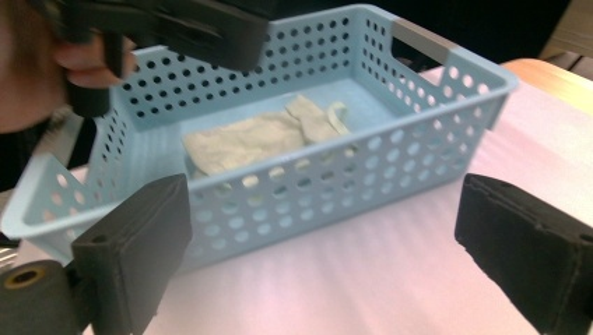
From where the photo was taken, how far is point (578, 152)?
24.6 centimetres

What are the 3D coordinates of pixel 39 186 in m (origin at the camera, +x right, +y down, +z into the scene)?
(-0.136, 0.010, 0.160)

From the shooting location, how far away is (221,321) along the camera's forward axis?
7.18 inches

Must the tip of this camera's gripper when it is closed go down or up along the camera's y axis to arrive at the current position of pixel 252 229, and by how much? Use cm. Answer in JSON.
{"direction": "down", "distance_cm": 3.3}

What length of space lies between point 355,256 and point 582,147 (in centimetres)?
21.6

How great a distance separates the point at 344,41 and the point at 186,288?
0.293 m

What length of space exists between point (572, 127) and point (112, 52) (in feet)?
1.159

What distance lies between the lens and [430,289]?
182mm

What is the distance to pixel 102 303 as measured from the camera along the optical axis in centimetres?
6.0

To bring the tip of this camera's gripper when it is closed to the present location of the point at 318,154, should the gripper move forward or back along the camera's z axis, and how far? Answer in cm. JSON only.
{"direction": "forward", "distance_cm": 4.6}

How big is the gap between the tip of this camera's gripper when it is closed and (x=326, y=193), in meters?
0.083

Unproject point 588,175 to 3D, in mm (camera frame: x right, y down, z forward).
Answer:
(222, 6, 230)

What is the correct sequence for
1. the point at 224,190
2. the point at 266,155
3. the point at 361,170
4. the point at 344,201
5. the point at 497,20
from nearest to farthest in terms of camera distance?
the point at 224,190, the point at 361,170, the point at 344,201, the point at 266,155, the point at 497,20

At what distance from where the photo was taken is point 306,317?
0.179 metres

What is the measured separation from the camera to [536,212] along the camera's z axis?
0.215 ft

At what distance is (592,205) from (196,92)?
1.145 feet

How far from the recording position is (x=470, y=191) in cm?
7.8

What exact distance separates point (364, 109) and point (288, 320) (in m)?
0.220

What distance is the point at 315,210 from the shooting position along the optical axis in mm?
200

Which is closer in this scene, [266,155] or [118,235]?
[118,235]

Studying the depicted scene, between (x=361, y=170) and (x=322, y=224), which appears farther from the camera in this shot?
(x=322, y=224)

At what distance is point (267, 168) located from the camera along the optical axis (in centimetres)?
15.4

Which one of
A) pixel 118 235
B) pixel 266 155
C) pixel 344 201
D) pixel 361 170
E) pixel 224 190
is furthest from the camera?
pixel 266 155

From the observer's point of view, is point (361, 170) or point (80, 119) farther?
point (80, 119)

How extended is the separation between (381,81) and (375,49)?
0.111ft

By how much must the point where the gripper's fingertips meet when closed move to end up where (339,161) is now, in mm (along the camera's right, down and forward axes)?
(16, -10, 61)

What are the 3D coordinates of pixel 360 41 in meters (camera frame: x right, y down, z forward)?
(0.072, -0.142, 0.342)
